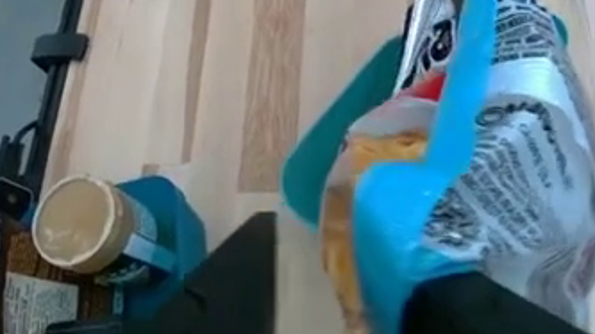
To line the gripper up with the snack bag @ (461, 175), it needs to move 2.0 cm to the right.
